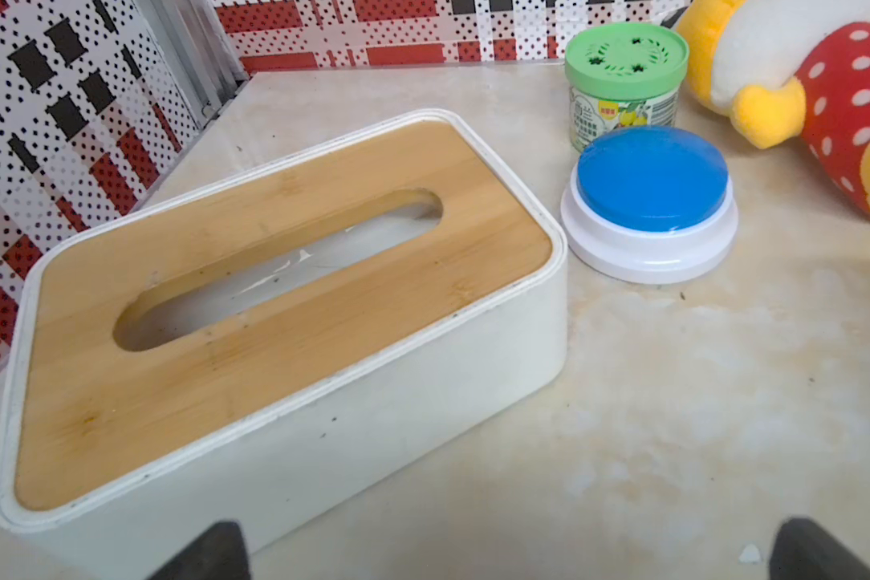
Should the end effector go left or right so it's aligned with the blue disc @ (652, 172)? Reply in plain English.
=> For alignment with the blue disc @ (652, 172), the direction of travel is right.
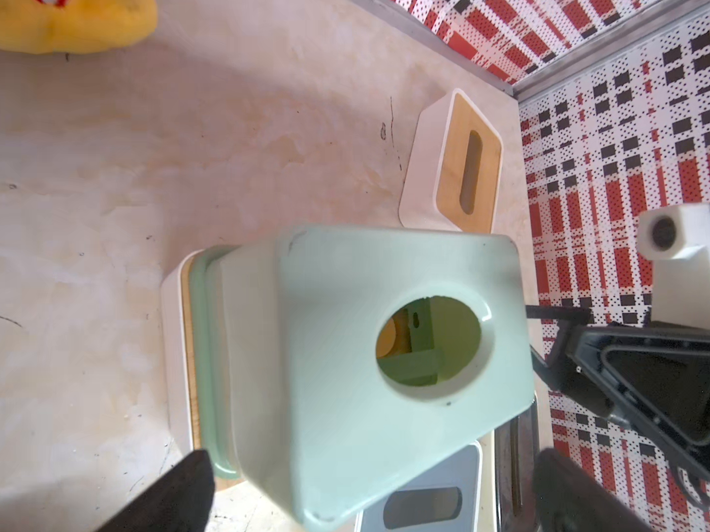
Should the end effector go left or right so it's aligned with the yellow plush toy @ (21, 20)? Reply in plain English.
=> For alignment with the yellow plush toy @ (21, 20), the direction of travel is left.
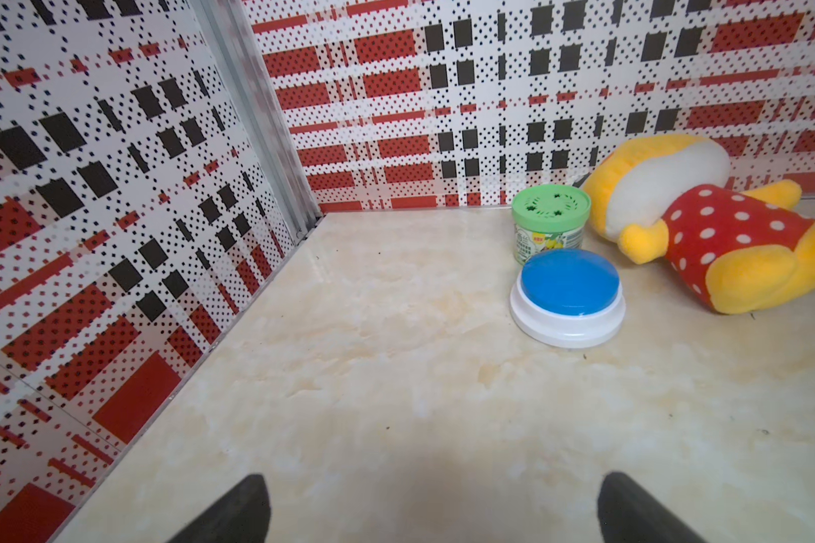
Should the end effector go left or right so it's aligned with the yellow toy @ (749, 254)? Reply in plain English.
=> For alignment with the yellow toy @ (749, 254), the direction of travel is right.
